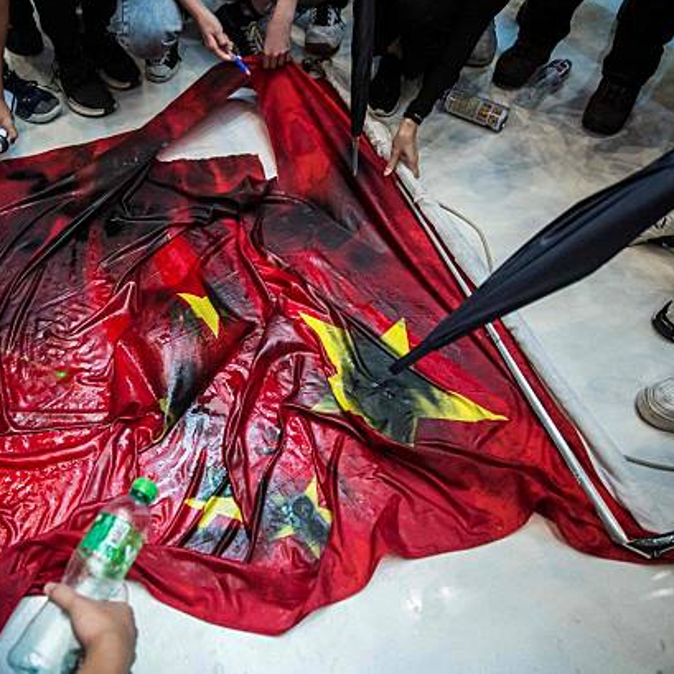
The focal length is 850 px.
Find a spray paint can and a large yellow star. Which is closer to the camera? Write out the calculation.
Spray paint can: at (477, 109), depth: about 243.4 cm
Large yellow star: at (397, 346), depth: about 183.3 cm
Comparison: 183.3 < 243.4
Answer: large yellow star
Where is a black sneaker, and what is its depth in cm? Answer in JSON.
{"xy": [25, 98], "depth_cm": 242.4}
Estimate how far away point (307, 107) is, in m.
2.230
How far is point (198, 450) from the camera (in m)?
1.707
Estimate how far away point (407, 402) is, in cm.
174.3
